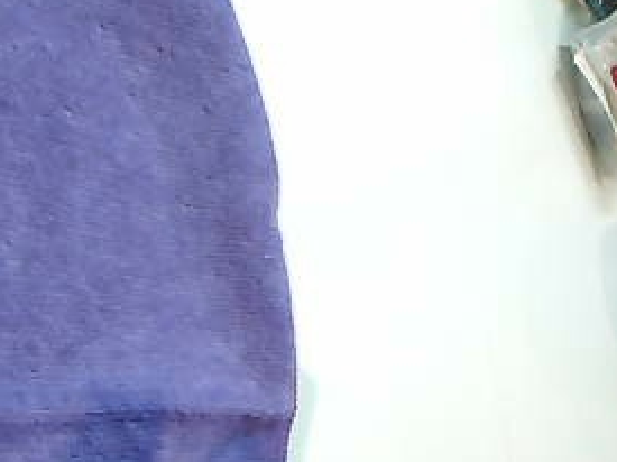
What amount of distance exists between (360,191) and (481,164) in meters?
0.137

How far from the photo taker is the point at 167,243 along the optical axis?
0.327 meters

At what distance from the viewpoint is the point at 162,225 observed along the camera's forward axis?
32.7 centimetres

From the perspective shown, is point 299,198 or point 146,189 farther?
point 299,198

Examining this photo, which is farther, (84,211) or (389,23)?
(389,23)

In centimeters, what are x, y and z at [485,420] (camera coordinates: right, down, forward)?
(8.9, 9.5, 50.1)

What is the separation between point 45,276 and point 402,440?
19.8 cm

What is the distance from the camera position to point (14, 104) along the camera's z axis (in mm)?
288

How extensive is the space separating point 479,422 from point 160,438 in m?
0.229

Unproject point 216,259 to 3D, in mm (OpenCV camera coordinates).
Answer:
(-31, 10, 345)

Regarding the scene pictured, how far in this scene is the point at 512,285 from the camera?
0.561 meters

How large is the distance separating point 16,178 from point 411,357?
0.713ft

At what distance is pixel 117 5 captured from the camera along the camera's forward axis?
0.331 meters

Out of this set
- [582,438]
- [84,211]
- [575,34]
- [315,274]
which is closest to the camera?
[84,211]

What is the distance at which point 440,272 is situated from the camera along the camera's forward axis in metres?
0.490

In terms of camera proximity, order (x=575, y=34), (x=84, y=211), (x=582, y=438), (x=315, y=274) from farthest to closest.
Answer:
(x=575, y=34) > (x=582, y=438) > (x=315, y=274) > (x=84, y=211)

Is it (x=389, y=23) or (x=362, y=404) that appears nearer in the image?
(x=362, y=404)

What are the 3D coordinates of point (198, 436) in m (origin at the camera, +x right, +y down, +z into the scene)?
(-0.034, 0.065, 0.321)

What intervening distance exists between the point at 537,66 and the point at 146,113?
38.8 centimetres

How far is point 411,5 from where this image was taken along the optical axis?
20.21 inches

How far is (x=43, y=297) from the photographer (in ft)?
0.922

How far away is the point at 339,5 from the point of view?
453 mm
